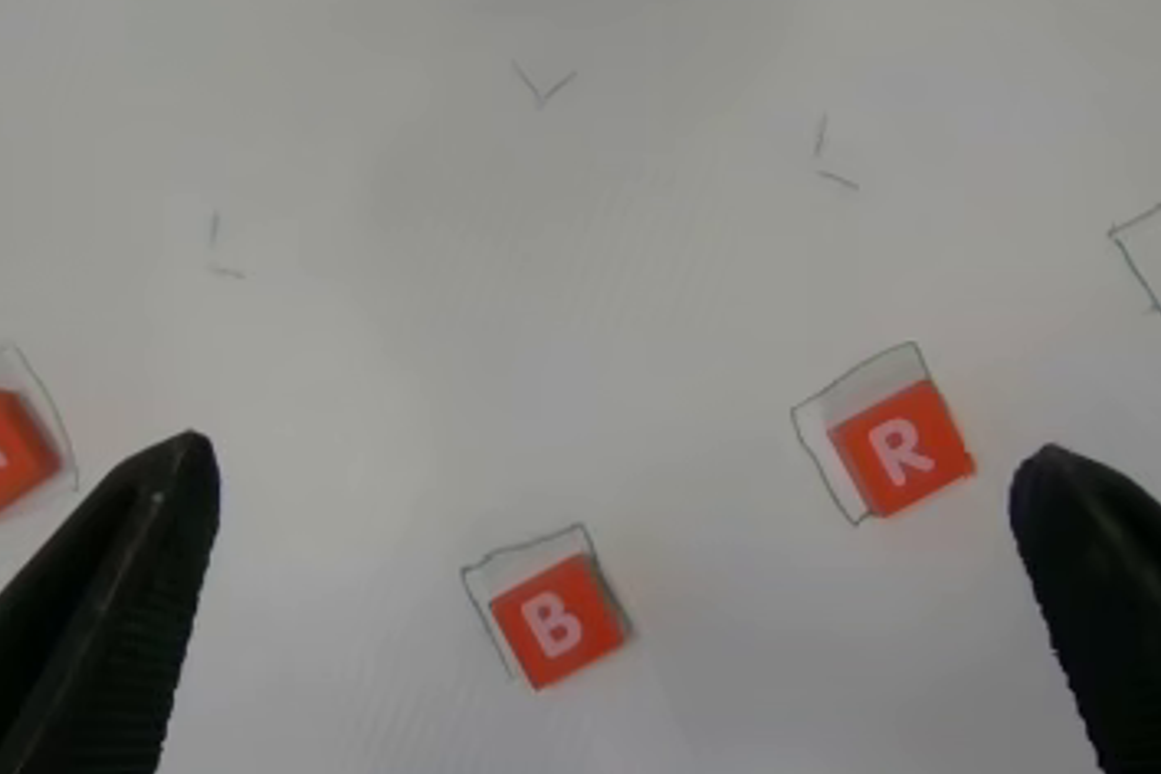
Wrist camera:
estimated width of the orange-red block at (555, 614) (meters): 0.032
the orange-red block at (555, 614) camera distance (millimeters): 304
